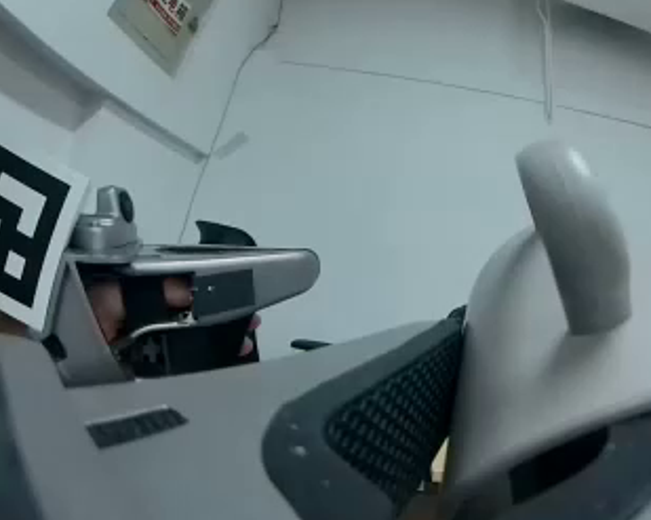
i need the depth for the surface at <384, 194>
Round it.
1.6 meters.

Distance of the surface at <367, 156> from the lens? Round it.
1.6 meters.

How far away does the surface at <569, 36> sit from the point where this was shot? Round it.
1.3 meters.

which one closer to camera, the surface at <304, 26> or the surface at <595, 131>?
The surface at <595, 131>.

